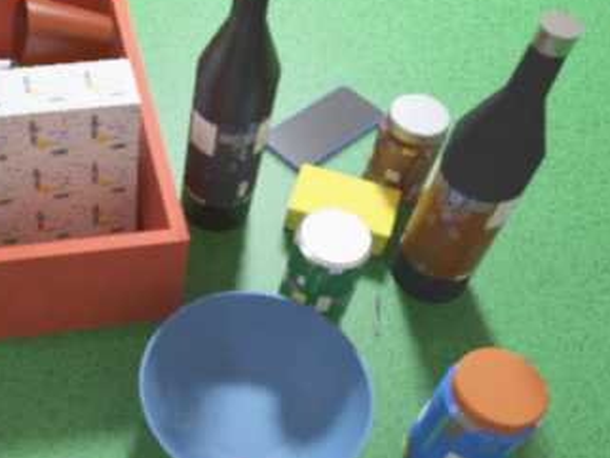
**Range to the surface at 156,358, in millimetres? A rough figure will do. Format: JSON**
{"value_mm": 730}

**What depth would a depth sensor at the camera report for the phone at 324,128, in millimetres? A rough figure will do. Format: JSON**
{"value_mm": 1013}

**Which is nearer in depth, the surface at 215,453 or the surface at 209,192? Format: JSON**
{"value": "surface at 215,453"}

**How far away does the box at 35,152 sit from the point where this was shot, in millimetres? A rough figure will do. Format: JSON**
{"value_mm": 742}

